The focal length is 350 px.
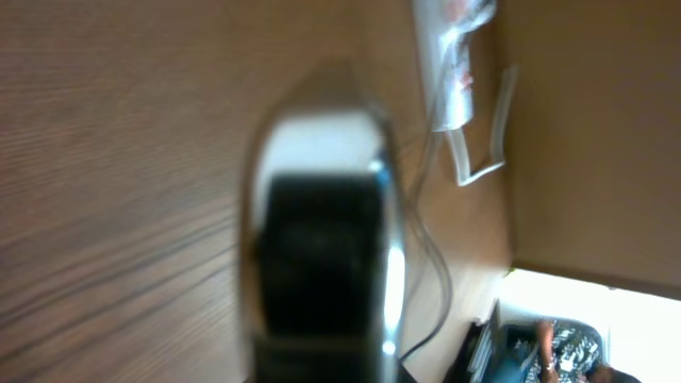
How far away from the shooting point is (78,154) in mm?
129

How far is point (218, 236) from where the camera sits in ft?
0.583

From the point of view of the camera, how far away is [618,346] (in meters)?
2.240

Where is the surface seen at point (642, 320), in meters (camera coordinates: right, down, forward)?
(1.867, 0.798, 2.121)

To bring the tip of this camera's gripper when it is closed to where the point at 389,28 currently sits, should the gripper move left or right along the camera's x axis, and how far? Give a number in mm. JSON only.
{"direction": "right", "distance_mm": 46}

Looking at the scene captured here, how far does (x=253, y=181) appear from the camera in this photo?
195mm

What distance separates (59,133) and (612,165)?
809mm

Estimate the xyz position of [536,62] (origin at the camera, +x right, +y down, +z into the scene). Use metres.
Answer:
(0.381, -0.253, 0.667)

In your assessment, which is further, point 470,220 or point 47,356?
point 470,220

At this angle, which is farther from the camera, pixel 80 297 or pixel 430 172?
pixel 430 172

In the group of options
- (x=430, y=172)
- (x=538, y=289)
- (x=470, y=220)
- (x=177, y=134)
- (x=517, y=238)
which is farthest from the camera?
(x=538, y=289)

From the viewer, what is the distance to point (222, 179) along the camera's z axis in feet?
0.589

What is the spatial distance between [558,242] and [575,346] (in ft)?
6.008

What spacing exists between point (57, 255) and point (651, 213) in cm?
85.2

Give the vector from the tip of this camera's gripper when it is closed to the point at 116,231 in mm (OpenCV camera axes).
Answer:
(-91, -18, 45)

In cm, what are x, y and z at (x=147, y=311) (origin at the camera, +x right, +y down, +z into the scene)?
(-8.5, 5.2, 15.0)

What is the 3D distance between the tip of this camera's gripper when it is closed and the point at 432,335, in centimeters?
35.9

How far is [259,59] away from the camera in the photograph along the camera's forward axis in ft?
0.647

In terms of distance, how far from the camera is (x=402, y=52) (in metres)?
0.337

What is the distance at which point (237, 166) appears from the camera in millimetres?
187

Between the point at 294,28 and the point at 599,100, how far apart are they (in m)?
0.652

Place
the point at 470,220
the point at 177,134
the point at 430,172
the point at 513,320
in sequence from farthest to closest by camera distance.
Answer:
the point at 513,320
the point at 470,220
the point at 430,172
the point at 177,134

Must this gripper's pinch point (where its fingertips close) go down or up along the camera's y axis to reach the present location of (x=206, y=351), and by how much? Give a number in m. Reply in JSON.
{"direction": "down", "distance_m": 0.047}

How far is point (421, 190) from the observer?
0.376 metres

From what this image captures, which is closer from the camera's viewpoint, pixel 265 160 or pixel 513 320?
pixel 265 160

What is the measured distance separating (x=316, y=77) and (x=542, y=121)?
627 millimetres

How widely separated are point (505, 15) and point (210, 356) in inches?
30.30
